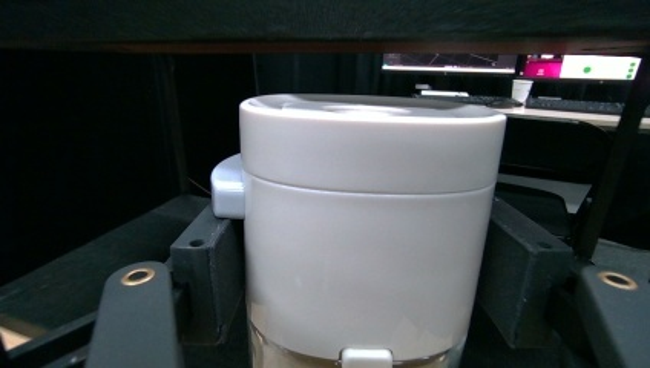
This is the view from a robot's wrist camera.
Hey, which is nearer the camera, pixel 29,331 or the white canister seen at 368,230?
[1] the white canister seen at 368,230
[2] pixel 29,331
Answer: [1] the white canister seen at 368,230
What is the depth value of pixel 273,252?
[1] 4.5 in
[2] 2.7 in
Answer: [2] 2.7 in
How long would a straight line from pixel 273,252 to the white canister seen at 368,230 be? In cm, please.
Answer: 2.1 cm
